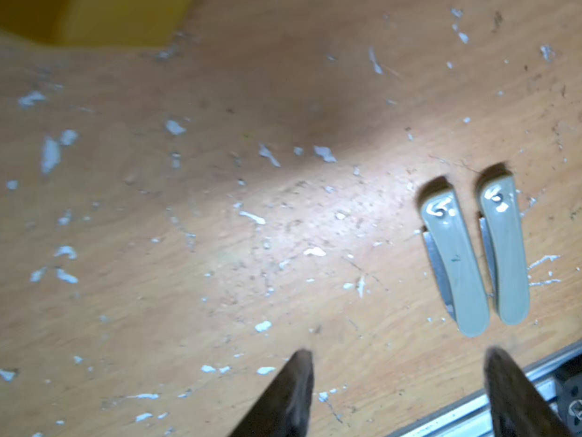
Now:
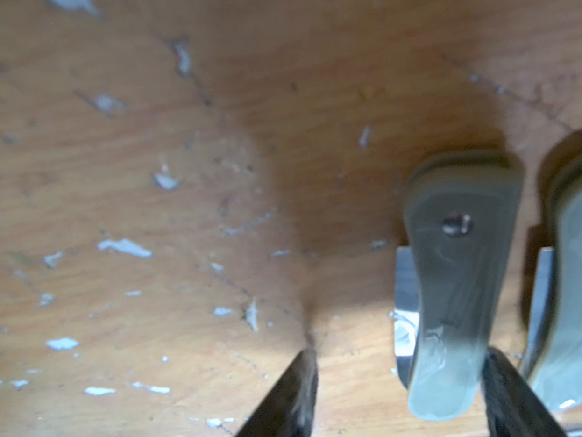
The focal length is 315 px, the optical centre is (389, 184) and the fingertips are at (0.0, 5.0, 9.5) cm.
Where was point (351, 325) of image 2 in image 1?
[405, 286]
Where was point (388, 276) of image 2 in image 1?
[423, 249]
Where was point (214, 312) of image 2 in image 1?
[343, 287]
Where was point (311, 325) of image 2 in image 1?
[388, 287]
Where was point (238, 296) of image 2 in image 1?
[356, 273]
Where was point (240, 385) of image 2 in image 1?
[346, 349]
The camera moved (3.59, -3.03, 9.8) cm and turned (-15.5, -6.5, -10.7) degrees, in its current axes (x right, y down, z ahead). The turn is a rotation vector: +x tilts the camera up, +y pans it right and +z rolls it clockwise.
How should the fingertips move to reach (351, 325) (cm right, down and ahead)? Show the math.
Same point in image 1: (405, 286)
Lens distortion: small
With the camera's turn undone = (405, 286) rotated by (15.5, 6.5, 10.7) degrees = (429, 203)
Parallax in y = 203 - 325 = -122 px
Pixels from centre = 203 - 184 = 19 px
Depth = (focal length * move down - pixels from centre * move ahead) / parallax = (315 * (-3.03) - 19 * 9.8) / (-122) = (-954.45 - 186.2) / (-122) = -1140.65 / (-122) = 9.3 cm
Right of the camera: about -1.2 cm
Down from the camera: about 3.9 cm
Offset = (right, down, depth) - fingertips = (-1.2, 3.9, 9.3) - (0.0, 5.0, 9.5) = (-1.2, -1.1, -0.2) cm
Between the fingers? maybe
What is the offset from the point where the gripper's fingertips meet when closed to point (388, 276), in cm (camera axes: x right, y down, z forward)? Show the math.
Same point in image 1: (423, 249)
Lens distortion: small
With the camera's turn undone = (423, 249) rotated by (15.5, 6.5, 10.7) degrees = (454, 172)
Parallax in y = 172 - 276 = -104 px
Pixels from centre = 172 - 184 = -12 px
Depth = (focal length * move down - pixels from centre * move ahead) / parallax = (315 * (-3.03) - (-12) * 9.8) / (-104) = (-954.45 - (-117.6)) / (-104) = -836.85 / (-104) = 8.0 cm
Right of the camera = (x - centre x) * depth / focal length = (388 - 389) * 8.0 / 315 = 0.0 cm
Down from the camera = (y - centre y) * depth / focal length = (276 - 184) * 8.0 / 315 = 2.3 cm
Offset = (right, down, depth) - fingertips = (0.0, 2.3, 8.0) - (0.0, 5.0, 9.5) = (0.0, -2.7, -1.5) cm
Between the fingers? no
